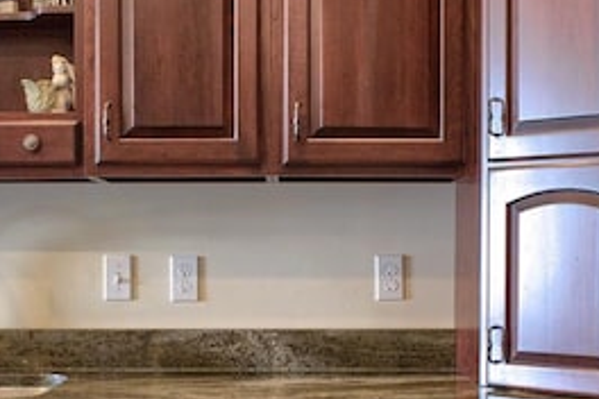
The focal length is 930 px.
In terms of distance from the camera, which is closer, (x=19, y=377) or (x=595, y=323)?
(x=595, y=323)

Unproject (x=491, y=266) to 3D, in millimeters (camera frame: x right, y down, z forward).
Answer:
(398, 141, 1940)

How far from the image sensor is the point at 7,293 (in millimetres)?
2420

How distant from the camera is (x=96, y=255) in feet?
7.95

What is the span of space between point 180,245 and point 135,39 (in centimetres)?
57

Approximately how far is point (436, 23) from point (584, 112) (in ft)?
1.48

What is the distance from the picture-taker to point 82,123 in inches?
83.6

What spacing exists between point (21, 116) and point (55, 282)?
1.59 ft

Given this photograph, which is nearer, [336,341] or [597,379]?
[597,379]

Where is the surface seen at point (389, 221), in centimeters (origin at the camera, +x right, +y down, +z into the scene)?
(23, 6, 241)

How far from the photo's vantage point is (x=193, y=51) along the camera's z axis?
83.0 inches

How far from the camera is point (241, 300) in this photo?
94.8 inches

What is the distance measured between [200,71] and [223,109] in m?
0.10

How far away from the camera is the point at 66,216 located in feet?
7.98

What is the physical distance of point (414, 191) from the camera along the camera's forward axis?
2.41 m

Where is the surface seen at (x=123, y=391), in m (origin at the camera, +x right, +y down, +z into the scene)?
(-0.39, 0.42, 2.02)

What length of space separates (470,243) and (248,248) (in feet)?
1.91

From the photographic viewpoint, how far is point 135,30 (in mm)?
2108

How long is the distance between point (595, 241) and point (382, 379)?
0.66m

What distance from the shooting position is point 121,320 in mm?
2406
